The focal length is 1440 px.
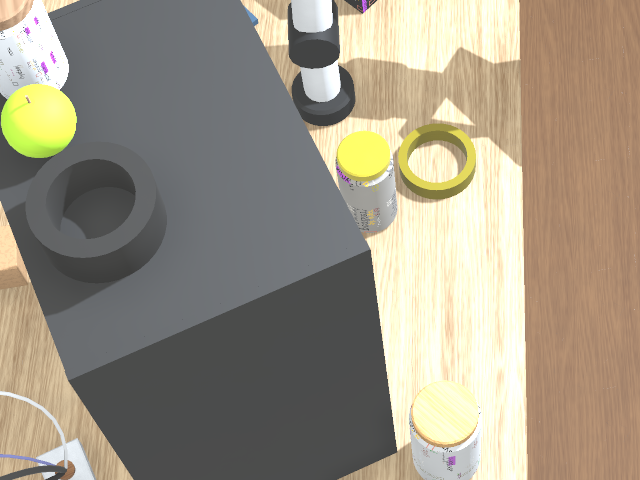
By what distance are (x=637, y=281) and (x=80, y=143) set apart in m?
1.42

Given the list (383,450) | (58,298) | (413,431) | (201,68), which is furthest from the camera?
(383,450)

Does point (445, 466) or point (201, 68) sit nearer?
point (201, 68)

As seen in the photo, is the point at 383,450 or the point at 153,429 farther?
the point at 383,450

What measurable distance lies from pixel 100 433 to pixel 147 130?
55.0cm

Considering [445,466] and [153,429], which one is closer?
[153,429]

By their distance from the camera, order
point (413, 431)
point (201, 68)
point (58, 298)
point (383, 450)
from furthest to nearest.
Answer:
1. point (383, 450)
2. point (413, 431)
3. point (201, 68)
4. point (58, 298)

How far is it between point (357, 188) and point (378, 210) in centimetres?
6.3

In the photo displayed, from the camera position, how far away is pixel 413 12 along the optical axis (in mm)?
1943

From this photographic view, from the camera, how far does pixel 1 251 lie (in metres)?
1.77

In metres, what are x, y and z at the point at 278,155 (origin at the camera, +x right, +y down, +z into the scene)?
(-0.036, -0.074, 1.251)

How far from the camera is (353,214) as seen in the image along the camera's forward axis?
175.6 centimetres

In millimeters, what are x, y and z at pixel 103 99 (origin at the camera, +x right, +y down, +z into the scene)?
(-195, -127, 1295)

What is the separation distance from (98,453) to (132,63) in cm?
57.0

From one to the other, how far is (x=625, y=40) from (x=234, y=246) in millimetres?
1662

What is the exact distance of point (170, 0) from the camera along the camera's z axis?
1339 millimetres

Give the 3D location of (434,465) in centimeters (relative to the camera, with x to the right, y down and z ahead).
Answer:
(12.5, 24.6, 156.8)

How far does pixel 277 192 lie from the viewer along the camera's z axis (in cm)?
123.4

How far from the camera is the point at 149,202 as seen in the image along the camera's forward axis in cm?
118.5

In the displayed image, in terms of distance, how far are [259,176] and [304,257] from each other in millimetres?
89

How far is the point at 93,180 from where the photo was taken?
4.068ft

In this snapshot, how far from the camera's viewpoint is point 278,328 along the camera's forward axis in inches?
49.35

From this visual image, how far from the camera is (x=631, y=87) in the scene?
2.65m
